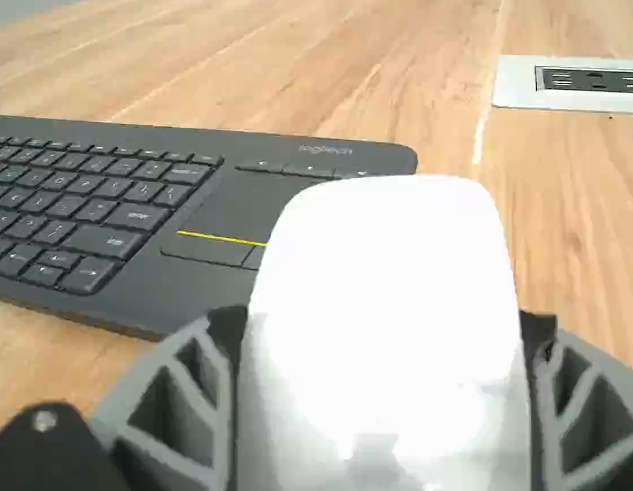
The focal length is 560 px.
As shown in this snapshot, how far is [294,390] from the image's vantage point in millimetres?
100

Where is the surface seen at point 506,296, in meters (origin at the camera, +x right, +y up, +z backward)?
(0.036, -0.010, -0.103)

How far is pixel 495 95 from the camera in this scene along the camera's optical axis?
0.371 meters

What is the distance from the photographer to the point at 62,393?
19.1 cm

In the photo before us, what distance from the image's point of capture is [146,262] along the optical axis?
225 mm

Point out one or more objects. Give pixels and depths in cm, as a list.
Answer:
- mouse [383,361]: 9.9 cm

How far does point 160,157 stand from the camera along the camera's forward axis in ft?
0.948

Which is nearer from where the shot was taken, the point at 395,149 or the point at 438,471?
the point at 438,471

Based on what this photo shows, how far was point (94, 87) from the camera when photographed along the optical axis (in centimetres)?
48.0

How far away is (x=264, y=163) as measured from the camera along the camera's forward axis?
0.272 meters

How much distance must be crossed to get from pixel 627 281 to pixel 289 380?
0.159m

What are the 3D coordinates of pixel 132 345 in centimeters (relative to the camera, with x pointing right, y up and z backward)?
(-6.6, -3.6, -20.6)

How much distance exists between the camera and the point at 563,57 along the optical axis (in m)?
0.428

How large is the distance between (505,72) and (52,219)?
1.091 ft

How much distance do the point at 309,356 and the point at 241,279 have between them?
111 mm

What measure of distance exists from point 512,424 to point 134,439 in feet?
0.192

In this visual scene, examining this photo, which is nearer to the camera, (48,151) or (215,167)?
(215,167)
